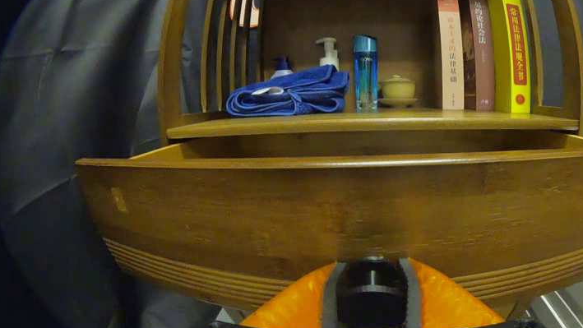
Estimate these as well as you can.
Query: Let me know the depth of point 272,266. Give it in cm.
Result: 18.2cm
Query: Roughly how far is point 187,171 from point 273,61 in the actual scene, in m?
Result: 0.579m
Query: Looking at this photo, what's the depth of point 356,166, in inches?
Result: 5.8in
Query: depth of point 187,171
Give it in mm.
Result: 178mm
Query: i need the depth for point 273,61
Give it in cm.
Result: 66.6cm
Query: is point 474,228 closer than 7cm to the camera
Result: no
